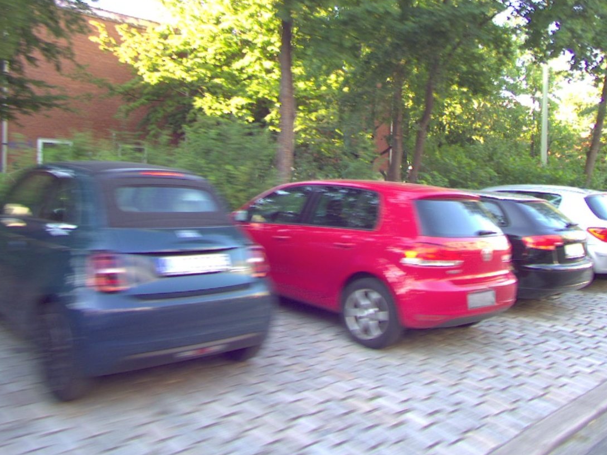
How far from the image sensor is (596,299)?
810cm

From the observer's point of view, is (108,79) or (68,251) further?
(108,79)

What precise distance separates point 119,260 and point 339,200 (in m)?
2.75

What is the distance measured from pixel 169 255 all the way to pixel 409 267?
7.40 feet

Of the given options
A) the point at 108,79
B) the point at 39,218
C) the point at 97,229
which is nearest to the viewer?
the point at 97,229

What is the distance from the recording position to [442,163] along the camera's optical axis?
14.9 meters

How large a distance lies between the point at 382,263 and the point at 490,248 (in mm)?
1030

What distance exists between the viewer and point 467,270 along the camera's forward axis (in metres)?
5.05

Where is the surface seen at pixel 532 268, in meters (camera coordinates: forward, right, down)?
(6.65, 2.59, 0.44)

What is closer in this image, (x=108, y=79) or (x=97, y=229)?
(x=97, y=229)

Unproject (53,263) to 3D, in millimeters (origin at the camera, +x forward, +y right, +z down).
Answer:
(3510, -1640, 232)

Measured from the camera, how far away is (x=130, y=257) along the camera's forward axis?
11.3 feet

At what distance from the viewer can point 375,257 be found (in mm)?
5132

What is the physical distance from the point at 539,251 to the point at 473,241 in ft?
6.35

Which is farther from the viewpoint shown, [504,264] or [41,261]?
[504,264]

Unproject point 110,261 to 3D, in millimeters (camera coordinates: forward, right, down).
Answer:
(3341, -1197, 202)

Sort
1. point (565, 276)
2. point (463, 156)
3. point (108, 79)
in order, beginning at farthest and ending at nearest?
point (108, 79) → point (463, 156) → point (565, 276)

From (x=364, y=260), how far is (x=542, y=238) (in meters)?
2.67

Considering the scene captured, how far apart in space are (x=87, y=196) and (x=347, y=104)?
1044cm

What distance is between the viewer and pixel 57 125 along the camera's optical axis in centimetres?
2291

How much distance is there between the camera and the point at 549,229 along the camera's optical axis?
675 cm

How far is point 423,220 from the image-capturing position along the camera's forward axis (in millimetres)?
4993

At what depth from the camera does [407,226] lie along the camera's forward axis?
5.05 metres
